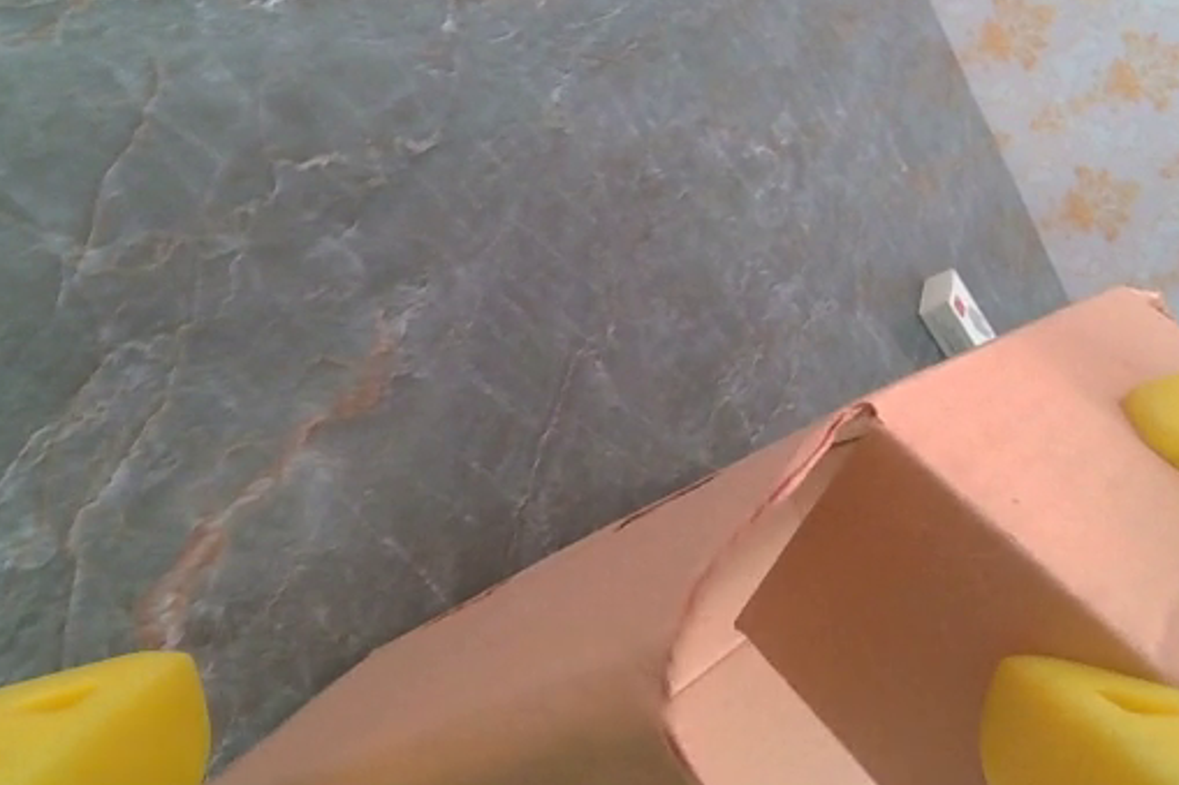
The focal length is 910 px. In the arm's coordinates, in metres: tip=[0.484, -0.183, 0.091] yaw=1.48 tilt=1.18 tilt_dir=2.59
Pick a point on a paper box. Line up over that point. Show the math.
Paper box: at (950, 489)
Spot straight below the gripper: (253, 757)
Offset right in the picture ≈ 0.014 m
Offset up in the picture ≈ 0.016 m
Picture right, in the arm's axes = (cos(yaw), sin(yaw)) = (cos(1.48), sin(1.48)) = (0.091, 0.996)
Picture up, in the arm's axes = (-sin(yaw), cos(yaw)) = (-0.996, 0.091)
Move = offset right * picture right + offset up * picture up = 0.014 * (0.091, 0.996) + 0.016 * (-0.996, 0.091) = (-0.015, 0.015) m
Target = tip + move = (0.484, -0.183) + (-0.015, 0.015) = (0.469, -0.168) m
Length of the move = sqrt((-0.015)^2 + 0.015^2) = 0.021 m
Lined up before moving (within 0.02 m)? 0.021 >= 0.02, so no
